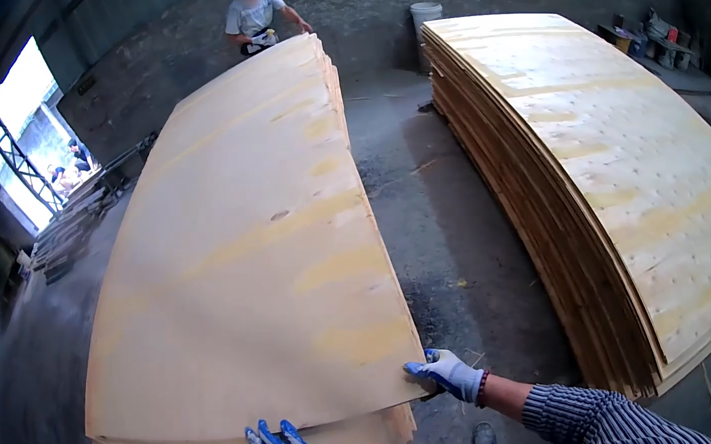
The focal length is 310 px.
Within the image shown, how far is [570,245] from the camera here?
0.908 meters

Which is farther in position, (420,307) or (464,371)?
(420,307)

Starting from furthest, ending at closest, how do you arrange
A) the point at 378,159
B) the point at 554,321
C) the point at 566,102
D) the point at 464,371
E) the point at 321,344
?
the point at 378,159, the point at 554,321, the point at 566,102, the point at 321,344, the point at 464,371

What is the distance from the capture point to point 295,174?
913mm

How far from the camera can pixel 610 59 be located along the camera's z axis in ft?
3.729

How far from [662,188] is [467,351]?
110.7 centimetres

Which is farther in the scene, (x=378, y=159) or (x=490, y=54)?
(x=378, y=159)

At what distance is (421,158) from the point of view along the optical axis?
82.70 inches

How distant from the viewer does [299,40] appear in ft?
6.235

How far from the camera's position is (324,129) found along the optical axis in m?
0.996

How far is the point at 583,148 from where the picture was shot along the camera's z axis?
0.875 m

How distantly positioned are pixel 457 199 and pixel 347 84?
1.905m

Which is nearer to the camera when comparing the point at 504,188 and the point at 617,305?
the point at 617,305

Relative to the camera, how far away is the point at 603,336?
748 millimetres

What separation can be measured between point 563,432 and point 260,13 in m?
2.627

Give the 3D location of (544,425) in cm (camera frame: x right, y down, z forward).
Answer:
(25.7, 28.8, 30.4)

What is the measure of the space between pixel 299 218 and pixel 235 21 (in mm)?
1884

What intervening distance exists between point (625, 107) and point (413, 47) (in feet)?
7.377

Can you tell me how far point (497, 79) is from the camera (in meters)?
1.224

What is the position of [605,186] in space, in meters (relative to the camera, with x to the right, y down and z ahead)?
(0.809, -0.124, 0.764)

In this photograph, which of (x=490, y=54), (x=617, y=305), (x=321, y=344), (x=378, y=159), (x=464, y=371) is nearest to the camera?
(x=464, y=371)

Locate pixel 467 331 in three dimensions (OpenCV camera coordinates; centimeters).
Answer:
(51.5, 51.4, 131.7)

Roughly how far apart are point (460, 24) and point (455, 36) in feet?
0.670
